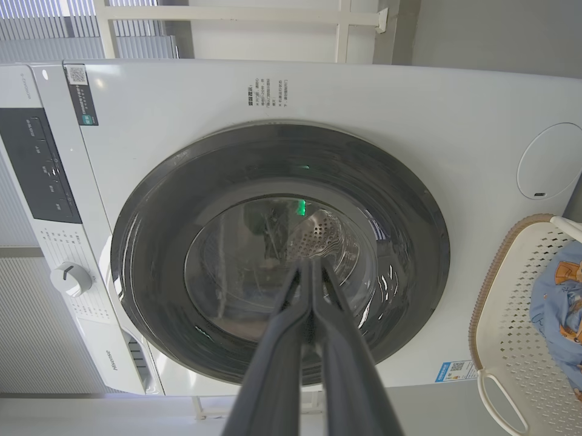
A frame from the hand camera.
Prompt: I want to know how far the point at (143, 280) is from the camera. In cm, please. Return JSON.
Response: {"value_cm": 40.4}

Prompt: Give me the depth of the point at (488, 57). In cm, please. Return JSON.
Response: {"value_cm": 59.9}

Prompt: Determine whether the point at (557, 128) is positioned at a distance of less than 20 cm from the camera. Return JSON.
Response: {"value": false}

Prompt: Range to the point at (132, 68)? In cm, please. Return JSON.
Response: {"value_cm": 31.3}

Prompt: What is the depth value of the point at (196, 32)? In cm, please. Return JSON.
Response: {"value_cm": 100.3}

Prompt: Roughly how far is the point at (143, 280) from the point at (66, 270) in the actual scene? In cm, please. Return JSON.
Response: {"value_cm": 12.8}

